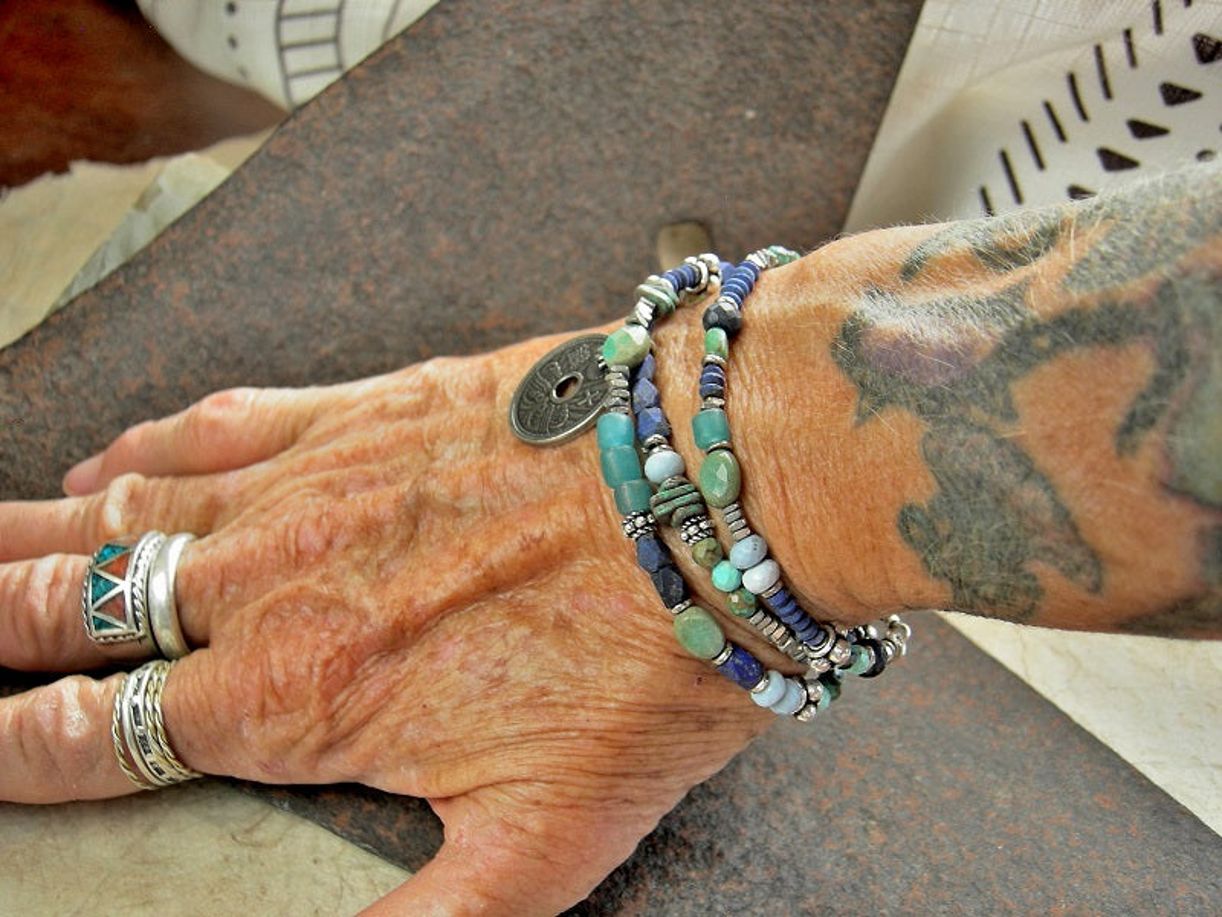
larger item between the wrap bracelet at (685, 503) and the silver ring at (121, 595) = wrap bracelet
